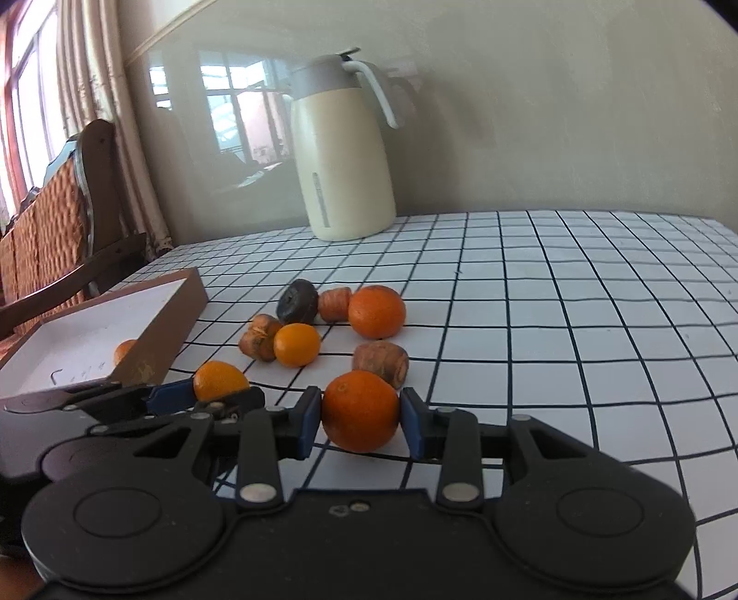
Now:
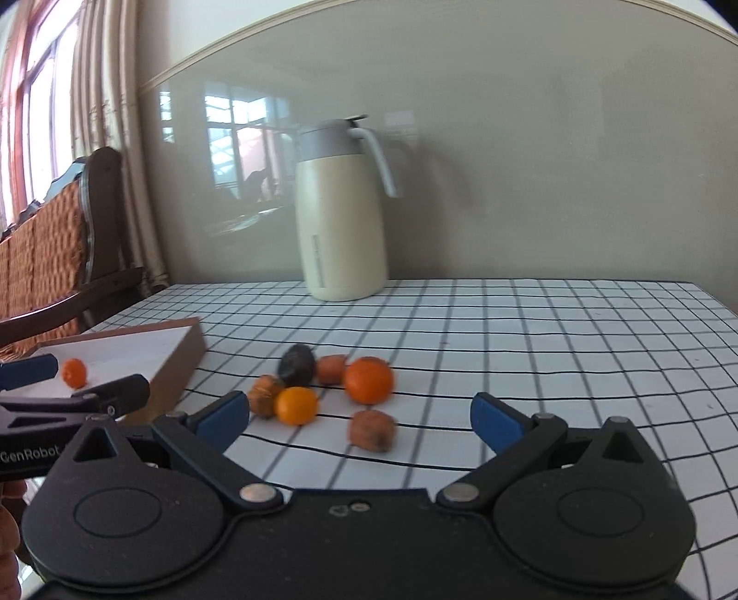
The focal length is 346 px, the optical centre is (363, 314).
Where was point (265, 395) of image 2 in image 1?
[261, 335]
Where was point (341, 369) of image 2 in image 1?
[346, 302]
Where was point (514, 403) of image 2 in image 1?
[539, 332]
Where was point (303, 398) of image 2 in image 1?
[303, 335]
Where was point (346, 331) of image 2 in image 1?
[353, 268]
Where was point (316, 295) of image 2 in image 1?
[322, 236]
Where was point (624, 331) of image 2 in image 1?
[651, 260]
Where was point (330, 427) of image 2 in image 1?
[335, 365]
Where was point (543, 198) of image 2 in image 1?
[554, 126]
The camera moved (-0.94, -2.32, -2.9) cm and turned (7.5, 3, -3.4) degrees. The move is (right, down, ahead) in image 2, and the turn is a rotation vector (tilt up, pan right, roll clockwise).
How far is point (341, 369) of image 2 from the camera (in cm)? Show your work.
Same point in image 1: (346, 302)
Lens distortion: small
Corrected for the turn = (346, 302) rotated by (-7.5, -3, 3.4) degrees = (327, 346)
Parallax in y = 346 - 369 = -23 px
Pixels from centre = 346 - 314 = 32 px
Depth = (focal length × move down - pixels from centre × move ahead) / parallax = (346 × (-2.32) - 32 × (-2.9)) / (-23) = (-802.72 - (-92.8)) / (-23) = -709.92 / (-23) = 30.9 cm
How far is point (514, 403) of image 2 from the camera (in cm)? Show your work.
Same point in image 1: (539, 332)
Lens distortion: too large to triangulate
Depth ≈ 25.6 cm
